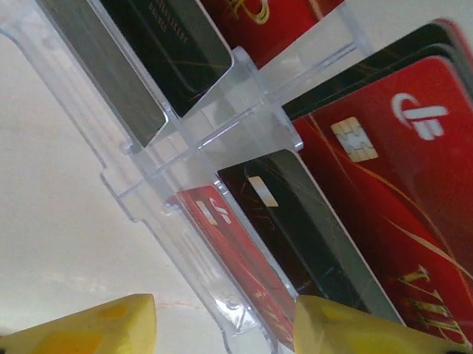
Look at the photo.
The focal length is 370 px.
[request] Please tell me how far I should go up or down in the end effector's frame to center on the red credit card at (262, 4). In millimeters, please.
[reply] Move the gripper 71 millimeters up.
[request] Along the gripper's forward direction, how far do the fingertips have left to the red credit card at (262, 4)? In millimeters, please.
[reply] Roughly 24 millimeters ahead of the tips.
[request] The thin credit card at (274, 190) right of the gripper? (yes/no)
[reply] yes
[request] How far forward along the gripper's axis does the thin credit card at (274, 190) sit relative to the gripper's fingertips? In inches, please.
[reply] 0.8 inches.
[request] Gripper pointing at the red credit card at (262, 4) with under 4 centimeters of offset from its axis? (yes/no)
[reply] no
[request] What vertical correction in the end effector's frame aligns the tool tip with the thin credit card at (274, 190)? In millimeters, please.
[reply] Go 24 millimeters up.
